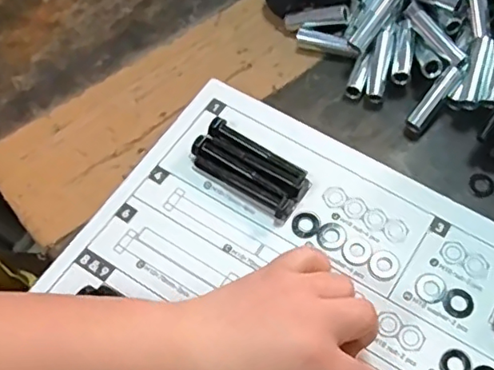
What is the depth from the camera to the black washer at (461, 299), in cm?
36.7
